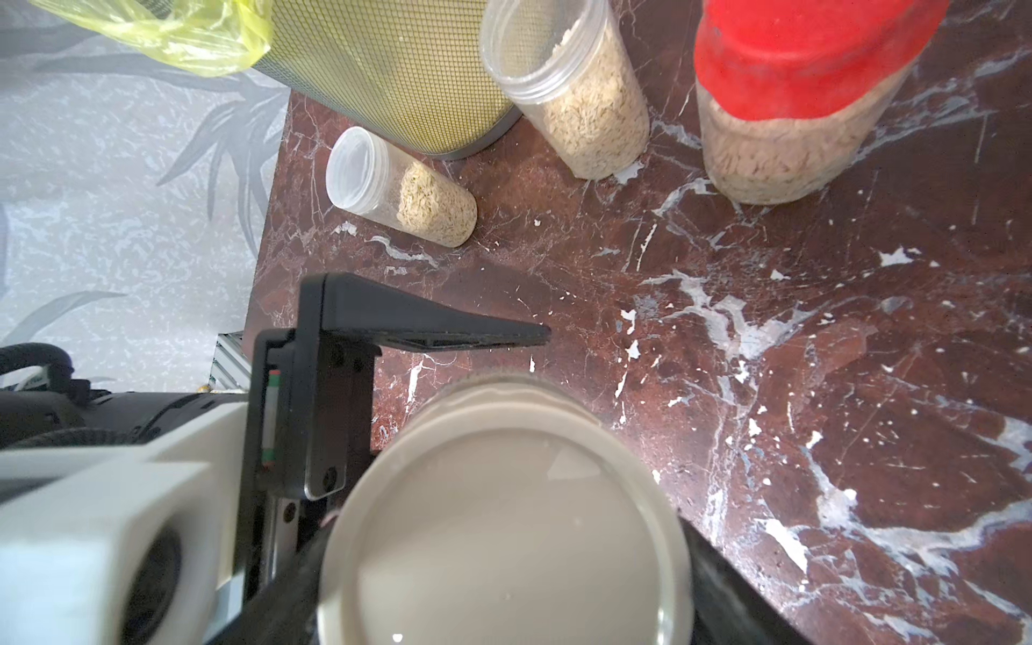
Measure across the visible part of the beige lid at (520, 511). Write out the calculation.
Real size ≈ 7.1 cm
Endpoints: (341, 511), (673, 511)
Apparent size = 673 - 341 = 332 px
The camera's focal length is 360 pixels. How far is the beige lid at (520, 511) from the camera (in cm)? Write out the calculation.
Distance from the camera = focal length × real size / apparent size = 360 × 7.1 / 332 = 7.7 cm
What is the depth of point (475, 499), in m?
0.080
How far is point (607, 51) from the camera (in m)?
0.184
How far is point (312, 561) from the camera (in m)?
0.078
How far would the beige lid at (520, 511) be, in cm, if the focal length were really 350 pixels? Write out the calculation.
Distance from the camera = focal length × real size / apparent size = 350 × 7.1 / 332 = 7.5 cm
